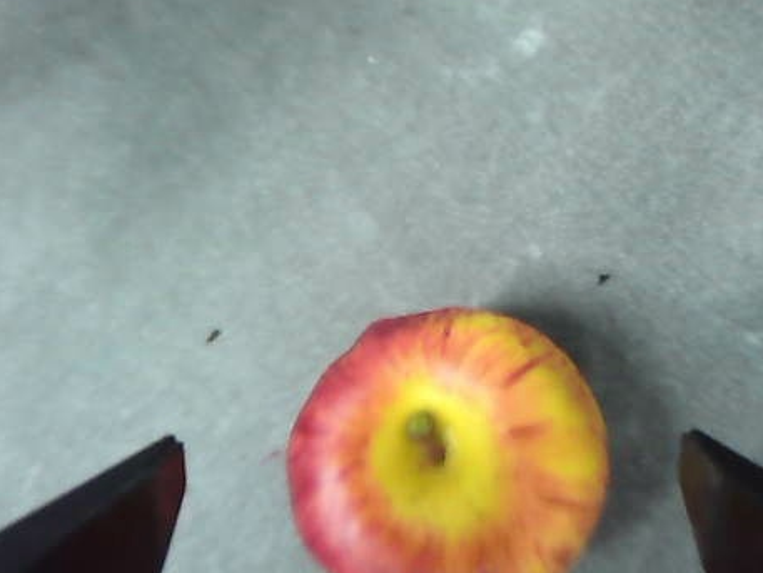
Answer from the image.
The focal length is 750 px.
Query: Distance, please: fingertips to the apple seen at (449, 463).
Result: Around 33mm, I'd say.
